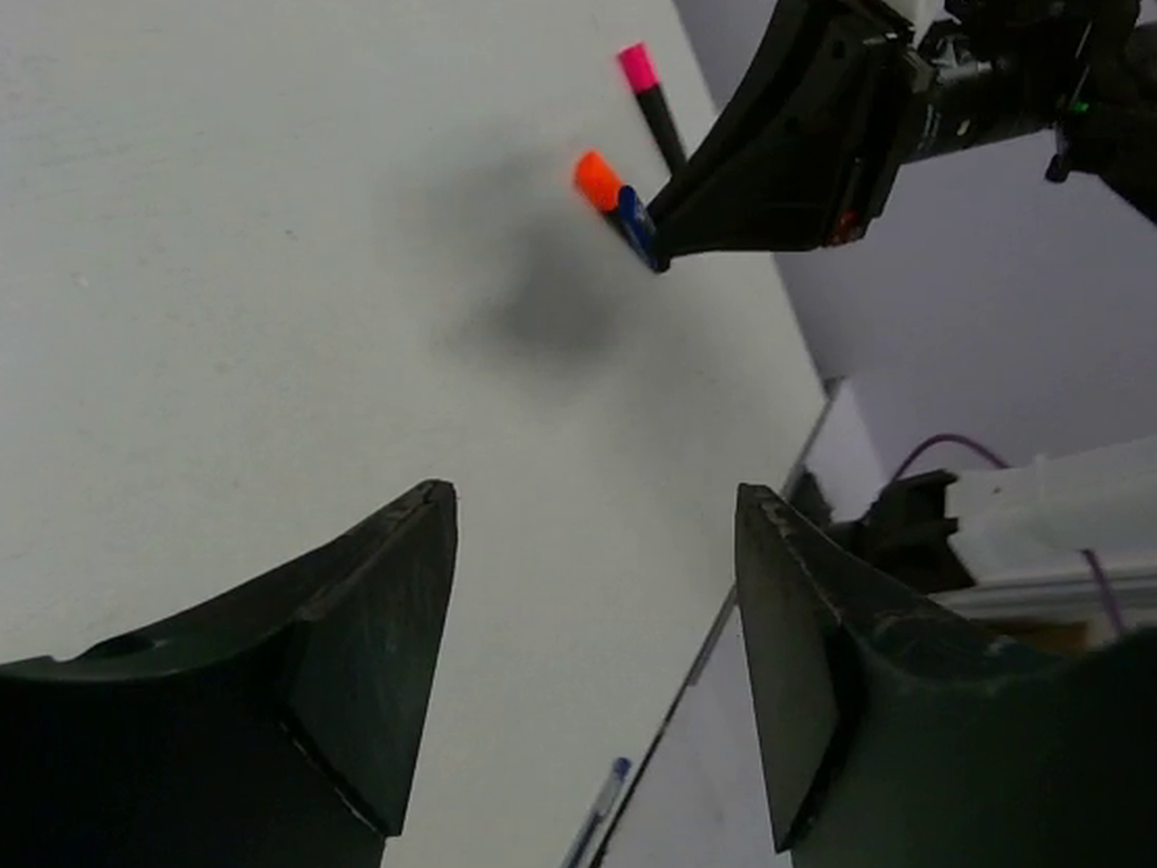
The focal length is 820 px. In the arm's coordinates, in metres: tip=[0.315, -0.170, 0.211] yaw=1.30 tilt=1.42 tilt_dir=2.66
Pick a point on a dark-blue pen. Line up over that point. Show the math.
Dark-blue pen: pixel (621, 771)
Spot straight below the gripper: (90, 613)
Offset right in the image ≈ 0.291 m
Offset up in the image ≈ -0.042 m
Image right, in the arm's axes = (cos(yaw), sin(yaw)) = (cos(1.30), sin(1.30)) = (0.267, 0.964)
Image up, in the arm's axes = (-sin(yaw), cos(yaw)) = (-0.964, 0.267)
Move = offset right · image right + offset up · image up = 0.291 · (0.267, 0.964) + (-0.042) · (-0.964, 0.267) = (0.118, 0.269) m
New position = tip + move = (0.315, -0.170) + (0.118, 0.269) = (0.433, 0.099) m
Length of the move = √(0.118² + 0.269²) = 0.294 m
Lined up already (within 0.02 m)? 0.294 ≥ 0.02, so no
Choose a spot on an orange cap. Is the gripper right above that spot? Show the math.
Orange cap: pixel (598, 182)
Spot straight below the gripper: (90, 613)
Offset right in the image ≈ 0.226 m
Offset up in the image ≈ 0.314 m
Image right, in the arm's axes = (cos(yaw), sin(yaw)) = (cos(1.30), sin(1.30)) = (0.267, 0.964)
Image up, in the arm's axes = (-sin(yaw), cos(yaw)) = (-0.964, 0.267)
Move = offset right · image right + offset up · image up = 0.226 · (0.267, 0.964) + 0.314 · (-0.964, 0.267) = (-0.242, 0.302) m
New position = tip + move = (0.315, -0.170) + (-0.242, 0.302) = (0.073, 0.132) m
Length of the move = √((-0.242)² + 0.302²) = 0.387 m
Lined up (within 0.02 m)? 0.387 ≥ 0.02, so no
